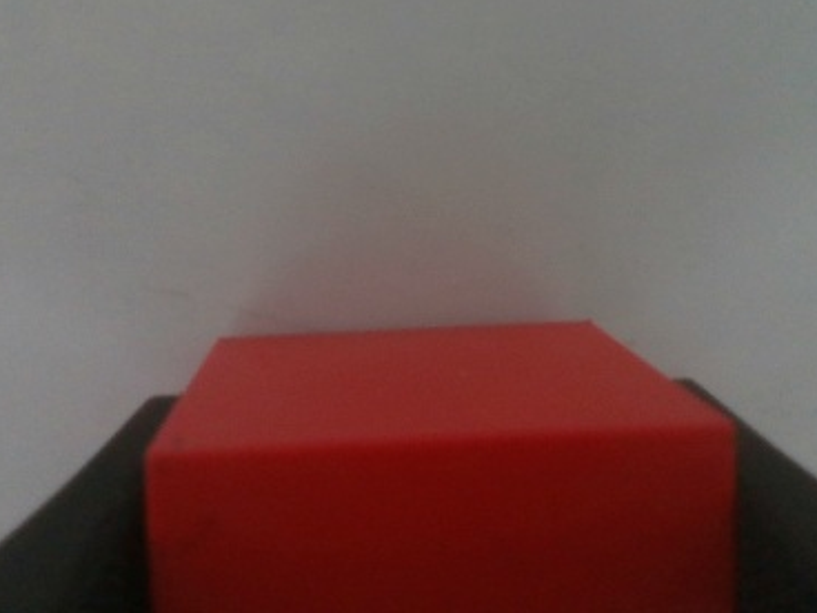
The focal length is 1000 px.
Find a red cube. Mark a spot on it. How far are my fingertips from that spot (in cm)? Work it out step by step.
Where the fingertips would meet: at (434, 475), depth ≈ 11.9 cm
Red cube: at (462, 467), depth ≈ 8.9 cm
Ahead = object depth - fingertip depth = 8.9 - 11.9 = -3.0 cm
Right of the fingertips ≈ 0.1 cm
Down from the fingertips ≈ -0.9 cm
Straight-line distance = √(ahead² + right² + down²) = √((-3.0)² + 0.1² + (-0.9)²) = 3.1 cm
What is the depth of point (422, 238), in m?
0.132
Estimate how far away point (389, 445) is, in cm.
8.9
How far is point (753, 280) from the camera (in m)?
0.139
